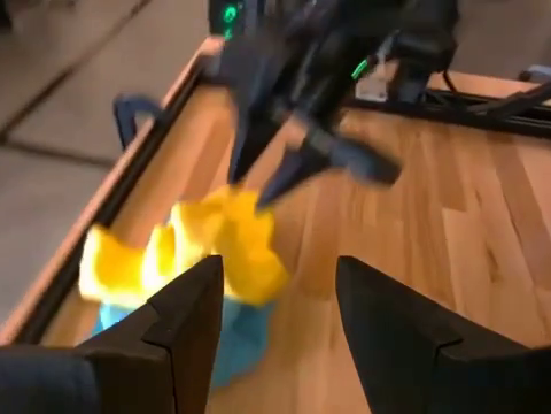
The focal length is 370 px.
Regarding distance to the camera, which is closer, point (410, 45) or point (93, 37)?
point (410, 45)

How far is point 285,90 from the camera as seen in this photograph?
240mm

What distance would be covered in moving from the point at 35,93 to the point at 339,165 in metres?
2.410

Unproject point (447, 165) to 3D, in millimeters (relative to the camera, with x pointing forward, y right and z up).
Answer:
(574, 256, 63)

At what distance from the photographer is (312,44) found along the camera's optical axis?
0.258 metres

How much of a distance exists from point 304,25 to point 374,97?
41.3 cm

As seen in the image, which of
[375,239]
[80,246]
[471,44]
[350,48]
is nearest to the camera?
[350,48]

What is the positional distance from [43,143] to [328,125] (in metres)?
1.953

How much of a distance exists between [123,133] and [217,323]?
578mm

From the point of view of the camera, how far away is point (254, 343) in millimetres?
354

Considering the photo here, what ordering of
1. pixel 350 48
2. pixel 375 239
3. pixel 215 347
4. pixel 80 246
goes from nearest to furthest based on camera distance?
pixel 215 347, pixel 350 48, pixel 80 246, pixel 375 239

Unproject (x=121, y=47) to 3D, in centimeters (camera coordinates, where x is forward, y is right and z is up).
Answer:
(249.8, -106.7, 109.9)

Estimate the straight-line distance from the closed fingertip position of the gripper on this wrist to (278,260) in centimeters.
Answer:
27.2

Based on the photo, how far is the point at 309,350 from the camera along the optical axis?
36.9 cm

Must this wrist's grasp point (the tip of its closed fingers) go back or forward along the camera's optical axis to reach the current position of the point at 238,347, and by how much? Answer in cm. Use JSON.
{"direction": "forward", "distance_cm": 22.9}

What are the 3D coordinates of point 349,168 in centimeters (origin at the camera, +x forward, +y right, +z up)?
(24.4, 4.7, 2.5)

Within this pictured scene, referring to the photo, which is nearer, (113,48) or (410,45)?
(410,45)

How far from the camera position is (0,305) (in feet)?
4.009

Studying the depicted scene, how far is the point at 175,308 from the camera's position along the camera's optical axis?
0.070 m

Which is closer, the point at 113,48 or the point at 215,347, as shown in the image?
the point at 215,347

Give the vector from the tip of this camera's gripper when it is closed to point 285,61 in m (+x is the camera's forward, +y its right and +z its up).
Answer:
(0.116, 0.003, 0.108)

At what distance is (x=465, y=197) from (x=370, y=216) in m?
0.147

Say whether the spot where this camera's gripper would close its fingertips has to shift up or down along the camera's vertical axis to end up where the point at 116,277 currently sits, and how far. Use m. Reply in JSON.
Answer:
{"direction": "down", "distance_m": 0.050}

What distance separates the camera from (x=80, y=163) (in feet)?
5.629

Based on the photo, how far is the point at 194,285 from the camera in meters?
0.081

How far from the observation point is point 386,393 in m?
0.078

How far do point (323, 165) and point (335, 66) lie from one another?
0.224 feet
